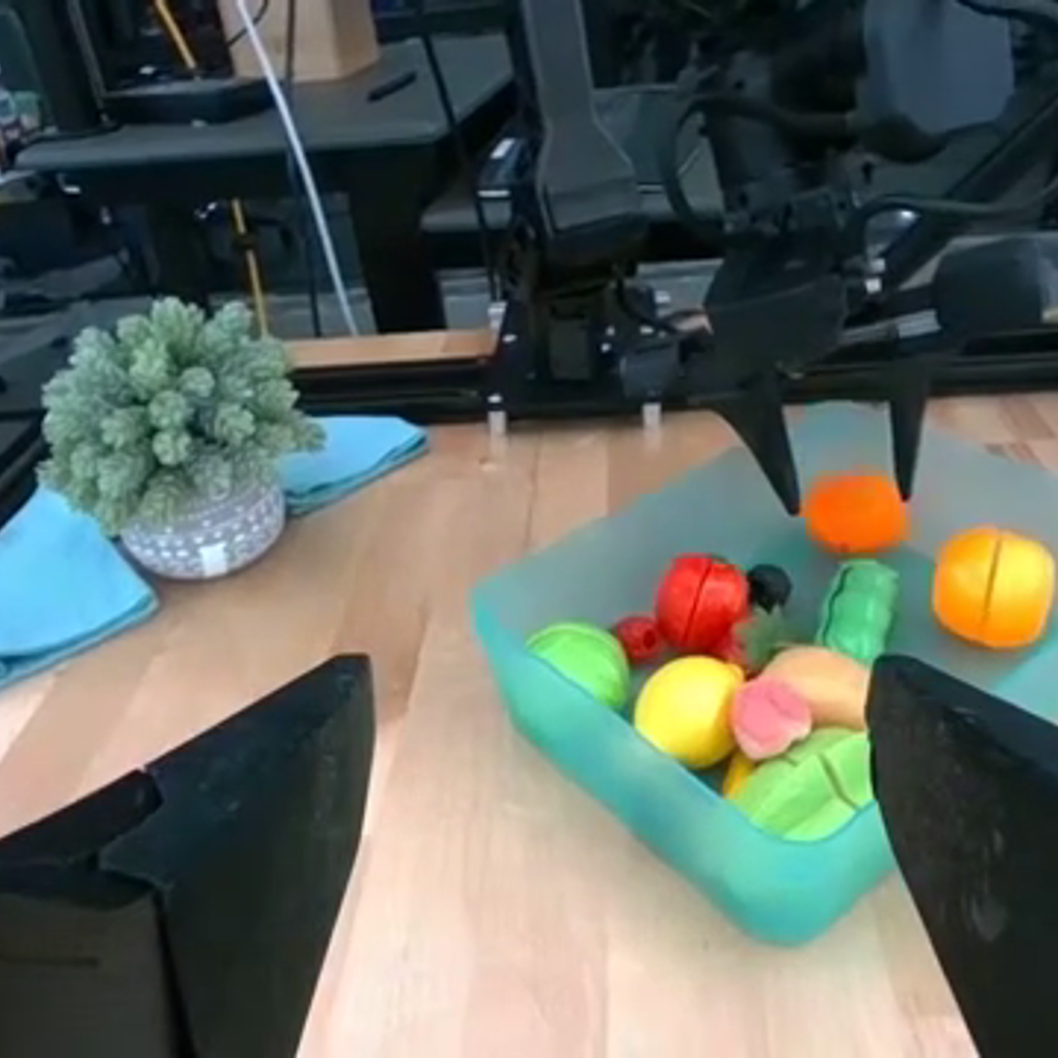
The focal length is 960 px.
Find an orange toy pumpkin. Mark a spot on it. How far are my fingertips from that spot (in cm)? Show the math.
Where the fingertips would meet: at (620, 705), depth: about 11.0 cm
Orange toy pumpkin: at (997, 571), depth: about 41.4 cm
Forward = object depth - fingertip depth = 41.4 - 11.0 = 30.4 cm
Right of the fingertips: about 19.3 cm
Down from the fingertips: about -0.5 cm
Straight-line distance = sqrt(forward^2 + right^2 + down^2) = sqrt(30.4^2 + 19.3^2 + (-0.5)^2) = 36.0 cm
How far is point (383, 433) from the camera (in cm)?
64.8
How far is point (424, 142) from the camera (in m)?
0.889
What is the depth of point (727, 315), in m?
0.386
